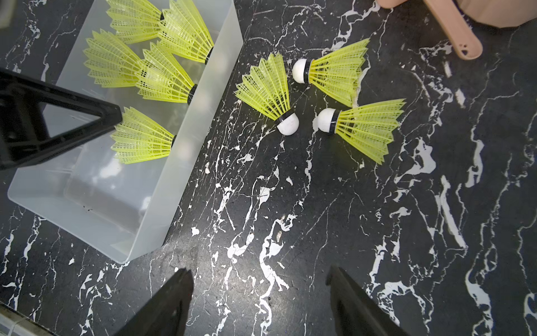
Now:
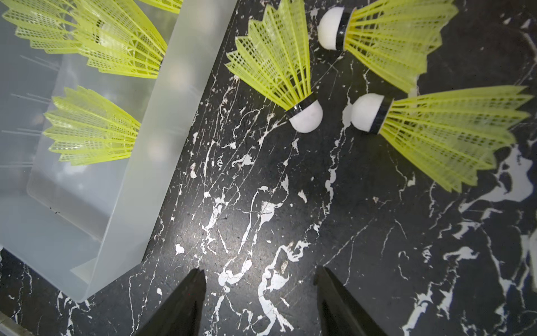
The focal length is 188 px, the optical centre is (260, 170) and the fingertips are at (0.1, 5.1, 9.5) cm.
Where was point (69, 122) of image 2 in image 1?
[127, 128]
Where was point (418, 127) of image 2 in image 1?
[355, 124]
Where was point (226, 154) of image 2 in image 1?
[232, 154]
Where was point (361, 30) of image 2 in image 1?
[317, 71]
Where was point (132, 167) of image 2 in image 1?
[169, 161]
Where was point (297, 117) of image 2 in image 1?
[282, 124]
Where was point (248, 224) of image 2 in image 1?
[250, 205]
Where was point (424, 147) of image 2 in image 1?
[360, 136]
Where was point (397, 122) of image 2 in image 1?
[344, 123]
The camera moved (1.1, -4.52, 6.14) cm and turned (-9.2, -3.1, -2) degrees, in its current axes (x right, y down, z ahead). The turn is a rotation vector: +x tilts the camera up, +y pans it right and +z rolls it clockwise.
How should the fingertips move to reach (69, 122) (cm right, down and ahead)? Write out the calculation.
Same point in image 1: (127, 128)
Lens distortion: small
Without the rotation = (127, 128) rotated by (9.2, 3.1, 2) degrees = (137, 92)
Parallax in x = 137 - 69 = 68 px
Pixels from centre = 137 - 260 = -123 px
Depth = (focal length * move right - pixels from centre * move ahead) / parallax = (188 * 1.1 - (-123) * 6.14) / 68 = (206.8 - (-755.22)) / 68 = 962.02 / 68 = 14.1 cm
Right of the camera: about -14.4 cm
Down from the camera: about -3.4 cm
From the fingertips = (right, down, depth) - fingertips = (-14.4, -3.4, 14.1) - (0.1, 5.1, 9.5) = (-14.5, -8.5, 4.6) cm
Between the fingers? no
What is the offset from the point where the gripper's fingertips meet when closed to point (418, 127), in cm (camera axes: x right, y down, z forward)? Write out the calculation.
Same point in image 1: (355, 124)
Lens distortion: small
Without the rotation = (355, 124) rotated by (9.2, 3.1, 2) degrees = (376, 92)
Parallax in x = 376 - 418 = -42 px
Pixels from centre = 376 - 260 = 116 px
Depth = (focal length * move right - pixels from centre * move ahead) / parallax = (188 * 1.1 - 116 * 6.14) / (-42) = (206.8 - 712.24) / (-42) = -505.44 / (-42) = 12.0 cm
Right of the camera = (x - centre x) * depth / focal length = (418 - 260) * 12.0 / 188 = 10.1 cm
Down from the camera = (y - centre y) * depth / focal length = (127 - 170) * 12.0 / 188 = -2.7 cm
From the fingertips = (right, down, depth) - fingertips = (10.1, -2.7, 12.0) - (0.1, 5.1, 9.5) = (10.0, -7.8, 2.5) cm
Between the fingers? no
